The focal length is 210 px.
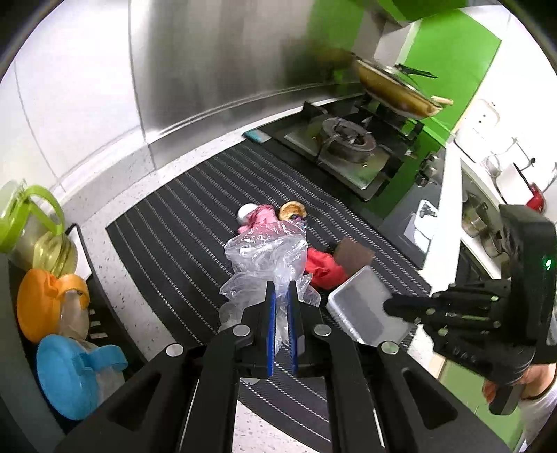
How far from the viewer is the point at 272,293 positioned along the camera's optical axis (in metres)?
0.107

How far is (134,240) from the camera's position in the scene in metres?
0.243

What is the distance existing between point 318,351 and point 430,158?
0.649m

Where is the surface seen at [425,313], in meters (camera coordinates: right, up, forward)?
(0.119, -0.064, 0.137)

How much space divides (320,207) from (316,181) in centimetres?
5.6

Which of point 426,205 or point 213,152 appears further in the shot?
point 426,205

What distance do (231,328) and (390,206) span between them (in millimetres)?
367

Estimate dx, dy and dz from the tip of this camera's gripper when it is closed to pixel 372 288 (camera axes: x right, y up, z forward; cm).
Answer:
(8.5, -1.4, 5.0)

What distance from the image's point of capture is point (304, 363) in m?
0.065

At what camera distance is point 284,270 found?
0.432ft

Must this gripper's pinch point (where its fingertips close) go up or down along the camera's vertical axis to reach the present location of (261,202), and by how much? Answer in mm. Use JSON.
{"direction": "up", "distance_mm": 83}

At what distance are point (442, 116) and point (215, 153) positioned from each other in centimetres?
99.1

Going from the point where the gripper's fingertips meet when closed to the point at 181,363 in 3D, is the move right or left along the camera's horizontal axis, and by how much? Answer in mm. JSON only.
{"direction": "left", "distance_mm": 34}

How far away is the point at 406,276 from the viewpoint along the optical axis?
0.291 meters

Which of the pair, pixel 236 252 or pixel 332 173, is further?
pixel 332 173

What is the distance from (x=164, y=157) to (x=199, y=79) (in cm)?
14.7

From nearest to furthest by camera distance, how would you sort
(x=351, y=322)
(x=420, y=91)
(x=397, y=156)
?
(x=351, y=322) < (x=397, y=156) < (x=420, y=91)

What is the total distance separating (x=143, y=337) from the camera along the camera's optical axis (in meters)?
0.186

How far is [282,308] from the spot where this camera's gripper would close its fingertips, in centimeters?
1.5

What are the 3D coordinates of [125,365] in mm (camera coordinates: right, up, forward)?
(-169, -142, 153)

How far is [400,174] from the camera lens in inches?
16.66

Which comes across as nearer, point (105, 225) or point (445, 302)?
point (445, 302)

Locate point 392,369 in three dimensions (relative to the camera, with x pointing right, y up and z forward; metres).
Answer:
(0.037, -0.045, 0.053)

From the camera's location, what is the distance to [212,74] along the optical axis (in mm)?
271

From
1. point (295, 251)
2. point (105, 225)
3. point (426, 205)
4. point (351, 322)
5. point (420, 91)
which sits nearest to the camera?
point (295, 251)

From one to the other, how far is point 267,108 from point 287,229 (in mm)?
408

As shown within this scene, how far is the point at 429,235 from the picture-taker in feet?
1.116
